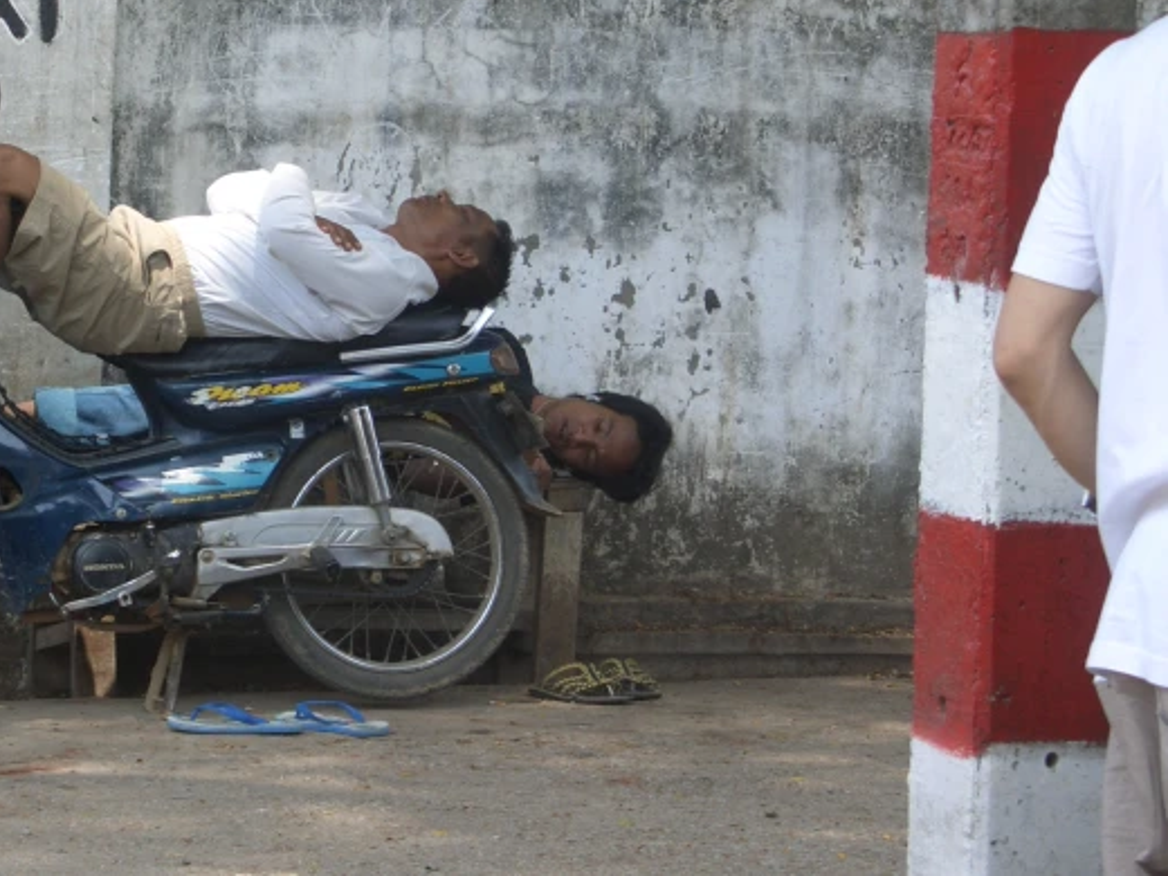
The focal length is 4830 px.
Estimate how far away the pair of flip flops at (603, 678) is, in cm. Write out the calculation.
Edges: (529, 689), (657, 684)
True size ≈ 33.7 cm
Apparent size = √((657 - 529)² + (689 - 684)²) = 128 px
Depth = focal length × true size / apparent size = 4830 × 33.7 / 128 = 1271.6 cm
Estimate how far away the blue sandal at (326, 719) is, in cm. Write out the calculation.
Edges: (276, 716), (390, 727)
True size ≈ 28.0 cm
Apparent size = √((390 - 276)² + (727 - 716)²) = 115 px
Depth = focal length × true size / apparent size = 4830 × 28.0 / 115 = 1176.0 cm
